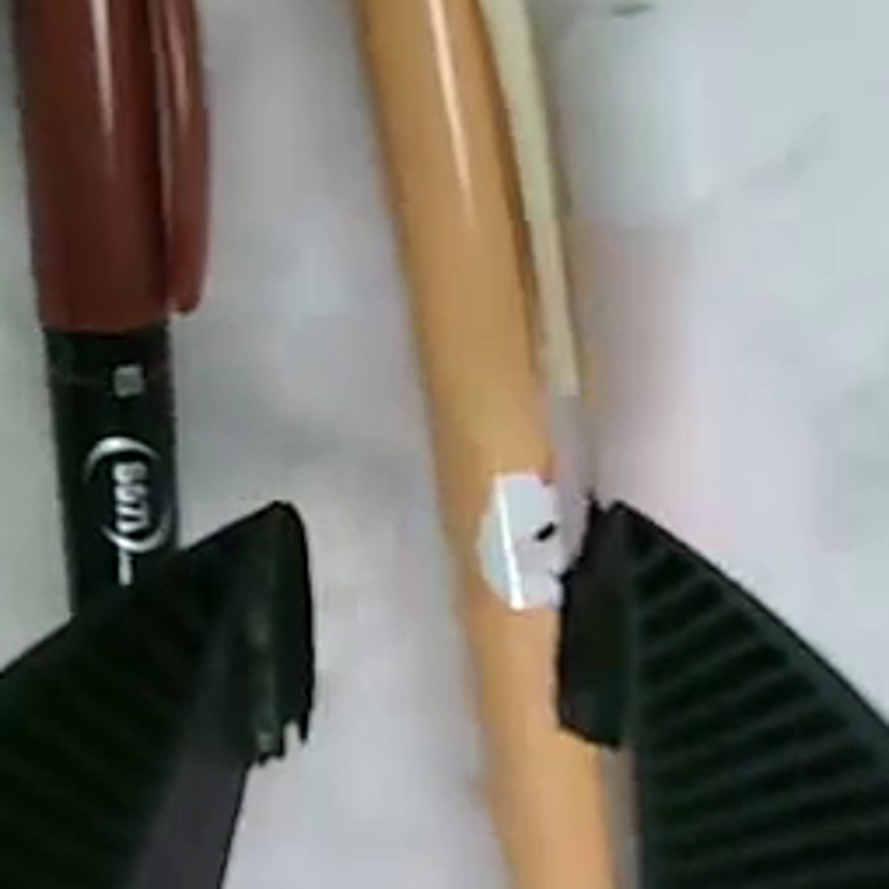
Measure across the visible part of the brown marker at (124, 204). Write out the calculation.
Actual size ~ 1.5 cm
Edges: (31, 214), (208, 197)
Size in pixels = sqrt((208 - 31)**2 + (214 - 197)**2) = 178 px
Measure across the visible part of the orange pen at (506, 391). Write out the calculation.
Actual size ~ 1.5 cm
Edges: (429, 405), (580, 379)
Size in pixels = sqrt((580 - 429)**2 + (405 - 379)**2) = 153 px
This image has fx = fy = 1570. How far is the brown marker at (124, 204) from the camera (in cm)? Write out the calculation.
Distance from the camera = focal length * actual size / size in pixels = 1570 * 1.5 / 178 = 13.2 cm
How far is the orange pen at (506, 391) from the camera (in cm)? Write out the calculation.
Distance from the camera = focal length * actual size / size in pixels = 1570 * 1.5 / 153 = 15.4 cm
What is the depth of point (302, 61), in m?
0.140
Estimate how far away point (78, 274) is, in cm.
13.6
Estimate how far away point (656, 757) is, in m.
0.105
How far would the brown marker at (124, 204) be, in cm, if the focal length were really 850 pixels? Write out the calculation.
Distance from the camera = focal length * actual size / size in pixels = 850 * 1.5 / 178 = 7.2 cm
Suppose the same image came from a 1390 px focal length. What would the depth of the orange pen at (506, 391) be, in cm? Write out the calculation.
Distance from the camera = focal length * actual size / size in pixels = 1390 * 1.5 / 153 = 13.6 cm
